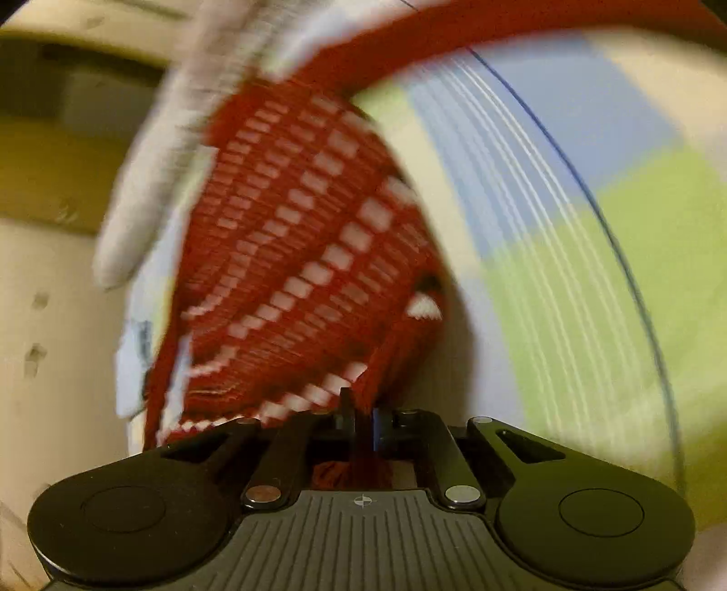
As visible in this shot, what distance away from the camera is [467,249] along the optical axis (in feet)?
0.661

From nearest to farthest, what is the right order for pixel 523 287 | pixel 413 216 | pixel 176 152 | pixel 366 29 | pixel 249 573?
pixel 249 573 → pixel 523 287 → pixel 413 216 → pixel 366 29 → pixel 176 152

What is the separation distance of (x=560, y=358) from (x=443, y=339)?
73 millimetres

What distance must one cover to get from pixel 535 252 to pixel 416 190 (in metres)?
0.092

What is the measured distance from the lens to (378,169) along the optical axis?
0.744 feet

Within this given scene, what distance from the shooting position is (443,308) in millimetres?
205

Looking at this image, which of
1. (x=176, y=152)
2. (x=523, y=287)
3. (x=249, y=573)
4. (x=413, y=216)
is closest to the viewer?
(x=249, y=573)

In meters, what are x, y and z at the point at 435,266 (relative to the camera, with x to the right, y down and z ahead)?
(0.044, -0.031, 0.208)

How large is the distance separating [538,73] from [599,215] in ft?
0.393

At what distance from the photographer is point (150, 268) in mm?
761

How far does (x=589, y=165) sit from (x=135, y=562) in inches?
9.39

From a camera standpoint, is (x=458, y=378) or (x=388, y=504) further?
(x=458, y=378)

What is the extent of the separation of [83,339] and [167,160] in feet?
4.774

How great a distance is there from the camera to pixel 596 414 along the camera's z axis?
0.448 ft

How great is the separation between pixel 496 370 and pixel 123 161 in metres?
2.681

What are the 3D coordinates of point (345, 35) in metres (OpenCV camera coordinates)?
(-0.024, -0.351, 0.318)

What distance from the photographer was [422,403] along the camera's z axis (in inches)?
7.99

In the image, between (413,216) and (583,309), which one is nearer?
(583,309)

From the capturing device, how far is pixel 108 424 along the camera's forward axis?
4.478ft

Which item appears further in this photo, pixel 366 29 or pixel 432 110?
pixel 366 29

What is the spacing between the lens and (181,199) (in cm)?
64.7

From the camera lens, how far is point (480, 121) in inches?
7.99

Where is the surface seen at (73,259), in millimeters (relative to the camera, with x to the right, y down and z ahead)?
(-1755, -338, 1475)
